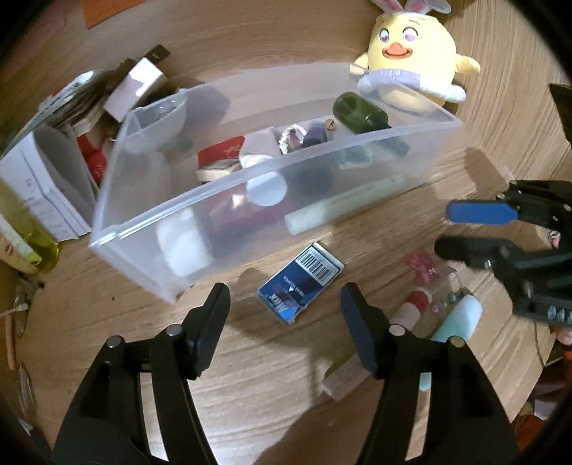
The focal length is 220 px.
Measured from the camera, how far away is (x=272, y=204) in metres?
0.107

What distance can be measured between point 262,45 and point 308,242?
0.944 ft

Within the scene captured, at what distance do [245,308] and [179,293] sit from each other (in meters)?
0.048

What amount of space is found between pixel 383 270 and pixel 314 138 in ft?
0.397

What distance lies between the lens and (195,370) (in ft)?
0.199

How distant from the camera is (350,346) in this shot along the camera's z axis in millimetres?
111

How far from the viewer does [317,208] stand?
132mm

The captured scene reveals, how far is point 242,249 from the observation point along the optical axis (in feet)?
0.424

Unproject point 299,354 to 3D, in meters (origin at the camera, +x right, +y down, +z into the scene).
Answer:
(0.008, 0.069, 0.110)

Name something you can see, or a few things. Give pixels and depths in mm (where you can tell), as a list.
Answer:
- dark green bottle (358, 111): 194 mm
- pale green tube (343, 207): 147 mm
- yellow plush chick (415, 57)
- mint tube (458, 318): 97 mm
- wooden block (345, 381): 93 mm
- barcode (317, 265): 135 mm

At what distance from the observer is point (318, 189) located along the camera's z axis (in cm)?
11.6

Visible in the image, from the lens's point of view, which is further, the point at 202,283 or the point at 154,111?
the point at 154,111

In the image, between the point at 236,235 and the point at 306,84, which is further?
the point at 306,84

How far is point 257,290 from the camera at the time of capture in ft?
0.432

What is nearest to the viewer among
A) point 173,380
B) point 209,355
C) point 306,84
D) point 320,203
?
point 173,380

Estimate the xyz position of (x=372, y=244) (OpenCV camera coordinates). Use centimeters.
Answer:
(6.2, 0.9, 14.9)

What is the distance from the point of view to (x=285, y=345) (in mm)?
114

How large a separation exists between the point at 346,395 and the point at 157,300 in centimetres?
13.5
